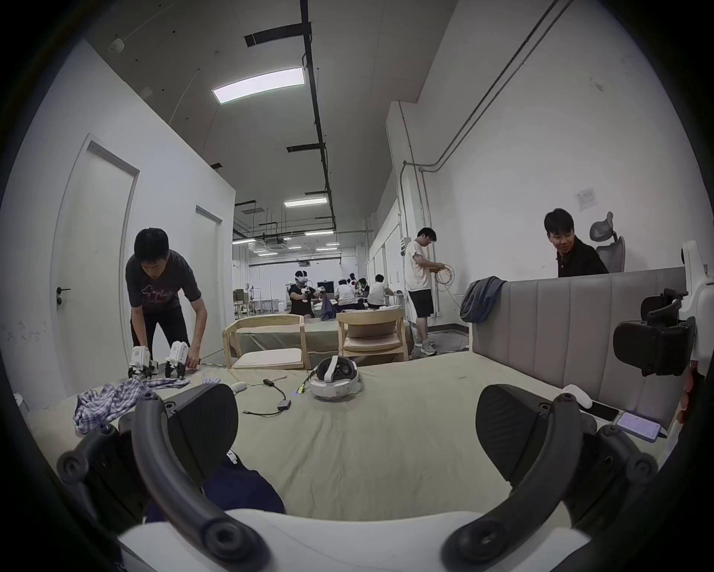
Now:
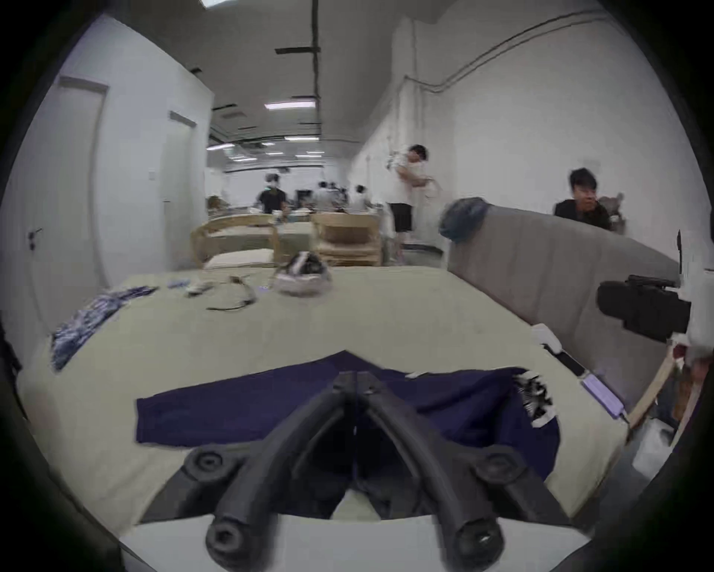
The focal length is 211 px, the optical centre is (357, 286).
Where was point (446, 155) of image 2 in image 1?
[453, 232]
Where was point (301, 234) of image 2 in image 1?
[327, 331]
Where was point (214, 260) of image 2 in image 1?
[244, 358]
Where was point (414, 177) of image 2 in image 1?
[429, 264]
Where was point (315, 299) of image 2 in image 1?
[349, 403]
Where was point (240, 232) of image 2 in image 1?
[269, 330]
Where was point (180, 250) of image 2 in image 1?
[211, 344]
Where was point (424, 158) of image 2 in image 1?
[433, 239]
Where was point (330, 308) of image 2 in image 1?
[365, 412]
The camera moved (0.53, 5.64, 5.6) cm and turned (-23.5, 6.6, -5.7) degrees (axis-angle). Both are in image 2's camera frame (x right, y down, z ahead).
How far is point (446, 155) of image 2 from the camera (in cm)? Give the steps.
In image 1: (453, 232)
Lens distortion: too large to triangulate
Depth by eye ≈ 293.7 cm
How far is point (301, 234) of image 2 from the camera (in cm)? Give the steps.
In image 1: (327, 331)
Lens distortion: small
Without the rotation = (327, 331) rotated by (23.5, -6.6, 5.7) degrees = (301, 239)
Disparity in y = 239 − 234 = 5 px, too small to triangulate
Depth by eye ≈ 190.9 cm
